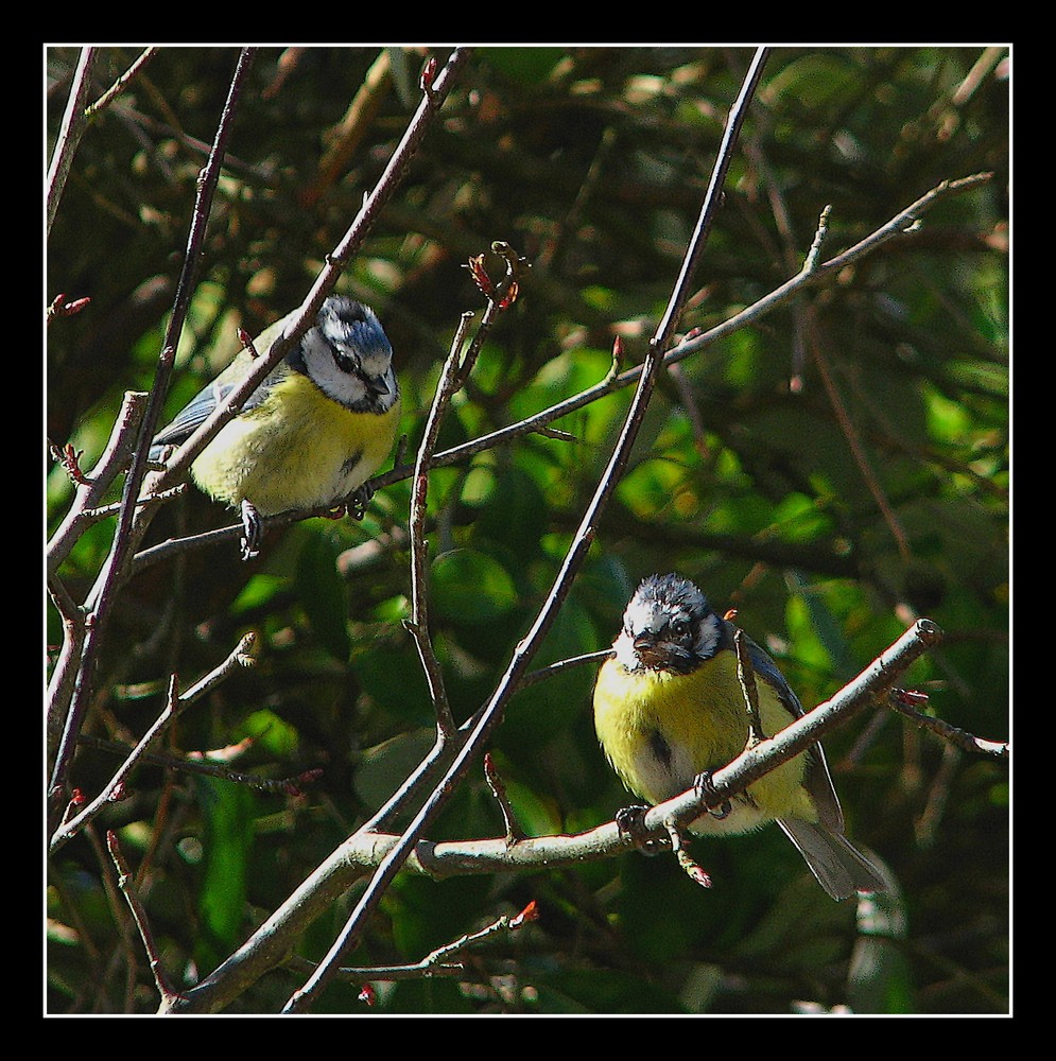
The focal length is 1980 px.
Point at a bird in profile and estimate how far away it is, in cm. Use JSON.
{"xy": [299, 420], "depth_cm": 60.4}
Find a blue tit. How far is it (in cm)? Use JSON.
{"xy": [709, 730], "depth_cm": 54.2}
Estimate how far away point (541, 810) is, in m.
0.56
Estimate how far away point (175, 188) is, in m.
0.63
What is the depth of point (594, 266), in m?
0.72
